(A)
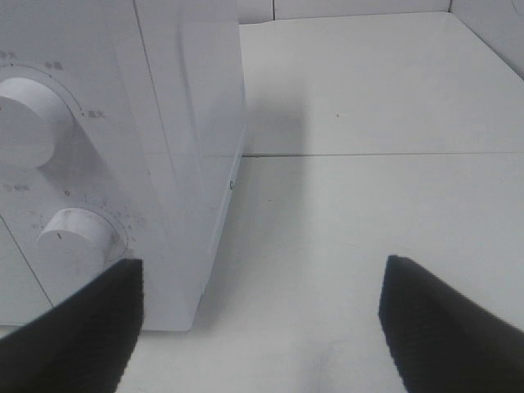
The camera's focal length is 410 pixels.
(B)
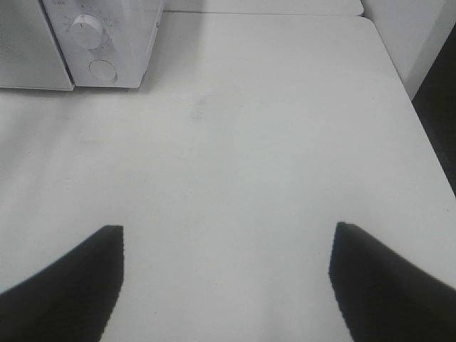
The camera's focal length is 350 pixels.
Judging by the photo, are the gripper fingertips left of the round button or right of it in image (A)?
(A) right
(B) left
A
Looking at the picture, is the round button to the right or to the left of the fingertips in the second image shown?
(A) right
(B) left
B
